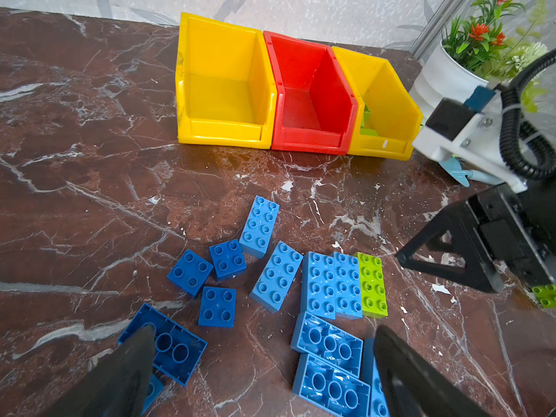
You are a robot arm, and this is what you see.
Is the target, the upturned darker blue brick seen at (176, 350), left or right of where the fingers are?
Left
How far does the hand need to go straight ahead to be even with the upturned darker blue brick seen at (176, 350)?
6.4 centimeters
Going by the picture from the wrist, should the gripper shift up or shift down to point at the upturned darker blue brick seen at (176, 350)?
Down
